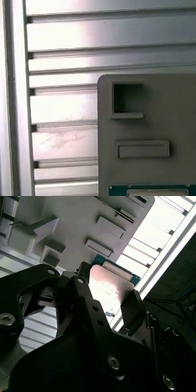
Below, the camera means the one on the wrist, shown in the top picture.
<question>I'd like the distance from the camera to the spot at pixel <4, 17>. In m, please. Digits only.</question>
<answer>0.380</answer>
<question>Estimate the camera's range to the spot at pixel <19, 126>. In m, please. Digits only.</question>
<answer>0.372</answer>
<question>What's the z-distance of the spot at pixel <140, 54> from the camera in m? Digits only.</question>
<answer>0.364</answer>
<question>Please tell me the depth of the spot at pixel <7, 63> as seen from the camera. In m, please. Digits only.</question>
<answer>0.376</answer>
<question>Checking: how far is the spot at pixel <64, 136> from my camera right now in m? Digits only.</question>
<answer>0.367</answer>
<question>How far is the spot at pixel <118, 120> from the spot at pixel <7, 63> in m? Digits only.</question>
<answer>0.137</answer>
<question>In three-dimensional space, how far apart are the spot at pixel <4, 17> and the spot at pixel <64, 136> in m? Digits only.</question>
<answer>0.146</answer>
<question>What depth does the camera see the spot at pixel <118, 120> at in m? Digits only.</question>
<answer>0.356</answer>
